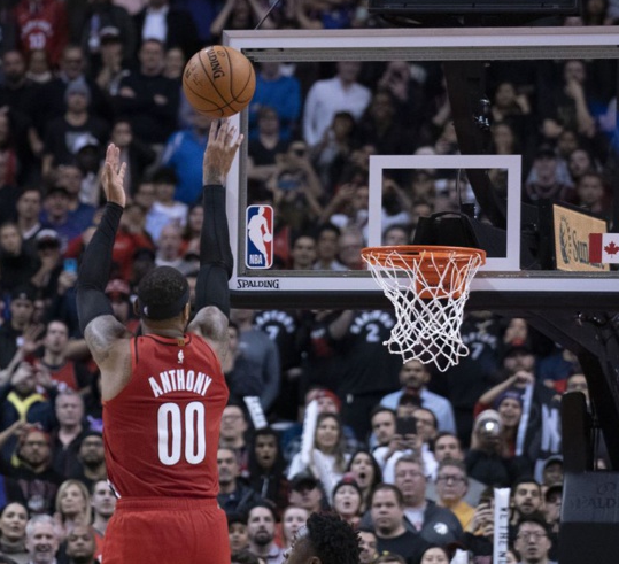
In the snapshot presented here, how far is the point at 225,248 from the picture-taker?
1272 cm

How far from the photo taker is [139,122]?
30901 millimetres

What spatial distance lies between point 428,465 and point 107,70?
32.2 feet

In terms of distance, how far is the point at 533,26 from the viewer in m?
15.4

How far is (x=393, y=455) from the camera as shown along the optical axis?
22760 millimetres

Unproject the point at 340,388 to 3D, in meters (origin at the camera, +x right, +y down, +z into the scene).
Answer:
(0.24, 0.84, 25.42)

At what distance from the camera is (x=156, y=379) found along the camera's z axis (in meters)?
11.9

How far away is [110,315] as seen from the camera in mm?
12143

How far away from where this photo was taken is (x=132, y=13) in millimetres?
32921

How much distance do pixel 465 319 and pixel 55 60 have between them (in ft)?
28.4

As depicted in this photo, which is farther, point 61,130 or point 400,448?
point 61,130

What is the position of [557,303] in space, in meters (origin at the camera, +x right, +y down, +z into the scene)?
(1.14, 0.10, 14.99)

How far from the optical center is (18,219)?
29.0 metres

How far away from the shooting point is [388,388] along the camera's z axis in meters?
25.2

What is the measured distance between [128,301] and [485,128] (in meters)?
10.3

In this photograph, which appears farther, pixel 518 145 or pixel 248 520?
pixel 518 145

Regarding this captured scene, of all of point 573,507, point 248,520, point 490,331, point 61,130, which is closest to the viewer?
point 573,507

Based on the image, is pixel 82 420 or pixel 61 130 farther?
pixel 61 130

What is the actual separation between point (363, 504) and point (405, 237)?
419 cm

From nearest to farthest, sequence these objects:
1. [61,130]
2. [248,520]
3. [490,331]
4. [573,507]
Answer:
1. [573,507]
2. [248,520]
3. [490,331]
4. [61,130]

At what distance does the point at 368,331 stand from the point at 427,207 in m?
1.60

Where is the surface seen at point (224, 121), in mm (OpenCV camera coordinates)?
(-385, -728, 14715)

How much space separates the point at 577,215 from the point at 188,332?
14.4 ft
